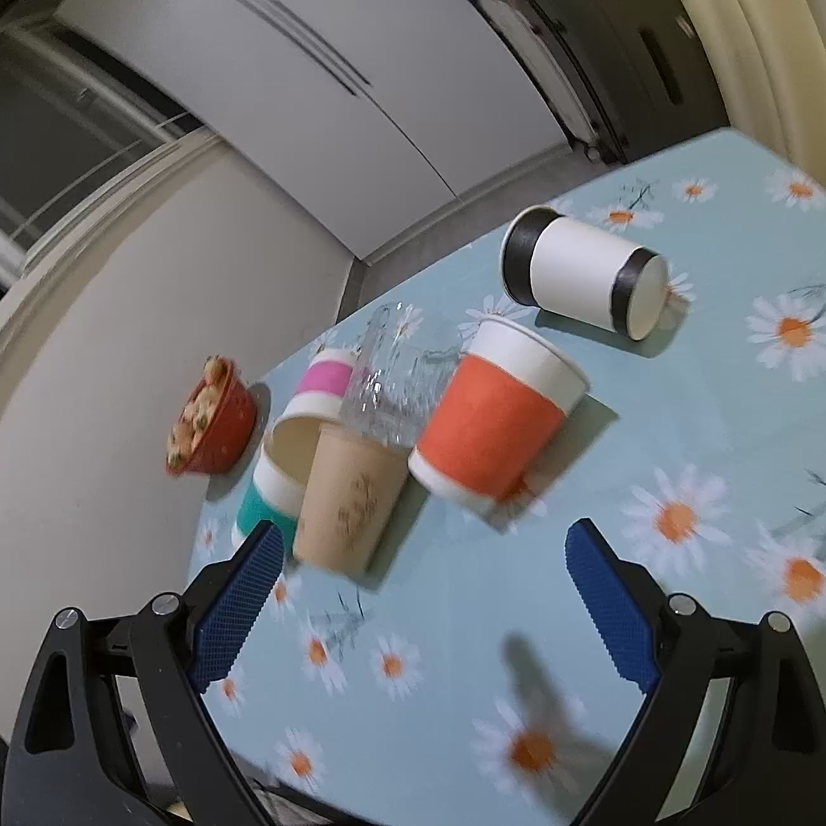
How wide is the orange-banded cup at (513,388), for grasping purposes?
5.8 centimetres
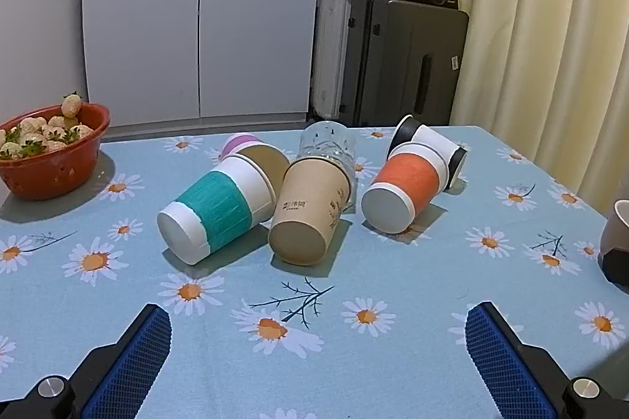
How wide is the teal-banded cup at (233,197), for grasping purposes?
6.0 centimetres
